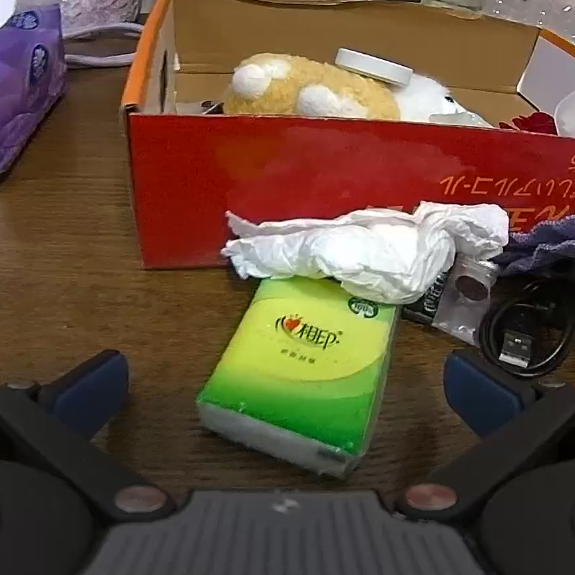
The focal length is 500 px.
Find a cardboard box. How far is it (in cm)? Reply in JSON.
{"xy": [324, 164], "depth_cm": 17.4}
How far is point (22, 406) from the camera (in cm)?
8.0
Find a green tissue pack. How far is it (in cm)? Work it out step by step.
Location: (301, 373)
Endpoints: (230, 341), (381, 399)
Span in pixels = sqrt((381 - 230)^2 + (399 - 341)^2) = 162 px
Physical span ≈ 4.9 cm
Depth = focal length * physical span / span in pixels = 500 * 4.9 / 162 = 15.1 cm
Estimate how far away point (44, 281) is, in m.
0.186
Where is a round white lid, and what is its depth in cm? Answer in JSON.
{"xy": [374, 67], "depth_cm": 24.3}
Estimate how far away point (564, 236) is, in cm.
16.5
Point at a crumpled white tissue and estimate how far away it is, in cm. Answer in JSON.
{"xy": [371, 247], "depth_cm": 15.2}
